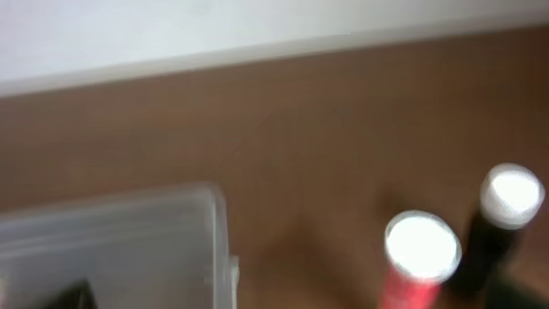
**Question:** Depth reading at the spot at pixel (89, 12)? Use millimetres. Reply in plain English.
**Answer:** Looking through the camera, the spot at pixel (89, 12) is about 564 mm away.

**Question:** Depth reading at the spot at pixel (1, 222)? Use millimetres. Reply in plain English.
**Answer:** Looking through the camera, the spot at pixel (1, 222) is about 271 mm away.

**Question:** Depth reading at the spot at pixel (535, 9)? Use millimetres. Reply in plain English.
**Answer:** Looking through the camera, the spot at pixel (535, 9) is about 595 mm away.

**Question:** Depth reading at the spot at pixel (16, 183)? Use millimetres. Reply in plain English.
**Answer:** Looking through the camera, the spot at pixel (16, 183) is about 458 mm away.

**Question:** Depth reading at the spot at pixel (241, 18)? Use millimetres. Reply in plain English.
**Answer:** Looking through the camera, the spot at pixel (241, 18) is about 588 mm away.

